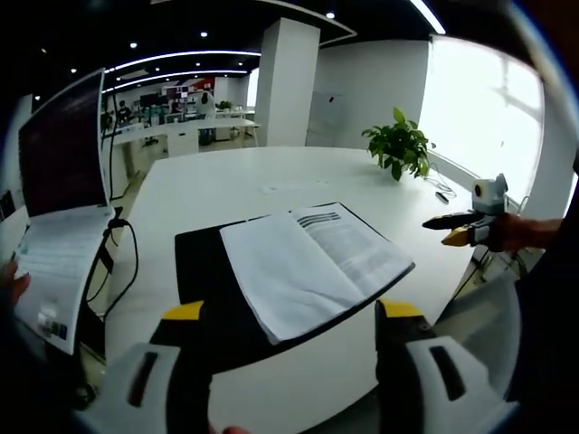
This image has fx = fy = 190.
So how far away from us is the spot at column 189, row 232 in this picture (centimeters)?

About 40.4 centimeters.

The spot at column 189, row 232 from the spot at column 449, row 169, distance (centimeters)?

About 261.0 centimeters.

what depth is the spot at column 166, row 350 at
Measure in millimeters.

About 48 millimeters.

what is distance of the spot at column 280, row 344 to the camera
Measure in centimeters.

About 23.0 centimeters.

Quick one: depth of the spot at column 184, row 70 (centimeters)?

About 435.6 centimeters.

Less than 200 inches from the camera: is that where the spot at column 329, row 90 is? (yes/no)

Yes.

